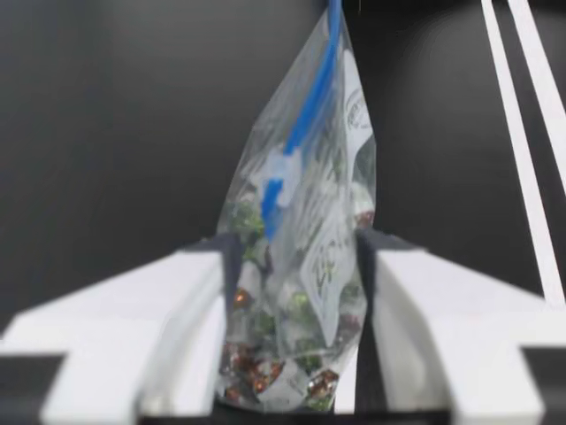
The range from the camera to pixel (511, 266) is 32.5 cm.
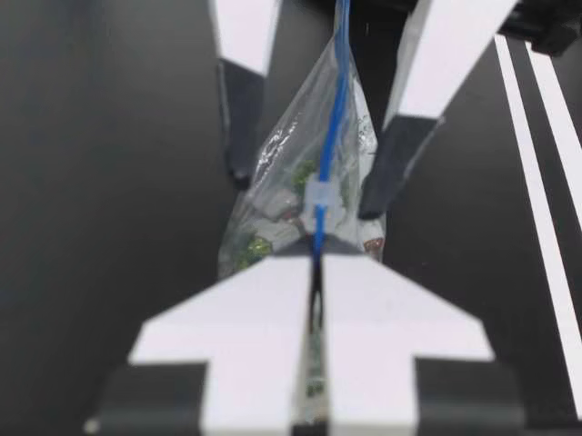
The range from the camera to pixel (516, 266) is 33.8 cm.
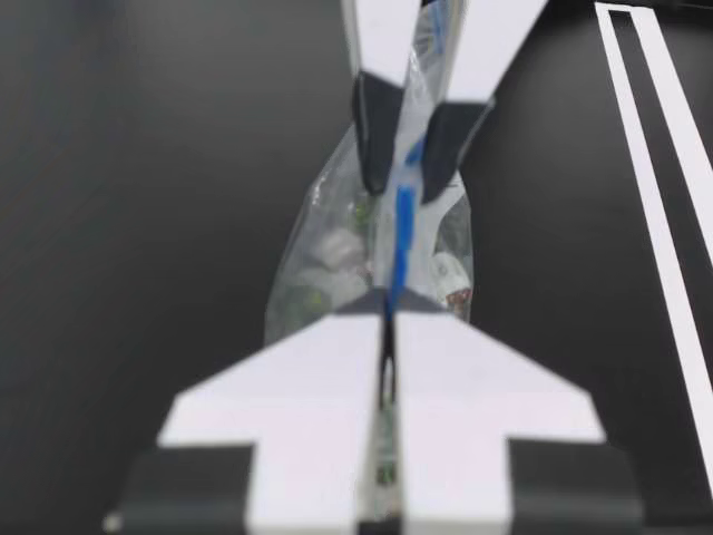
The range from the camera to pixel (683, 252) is 37.0 cm.
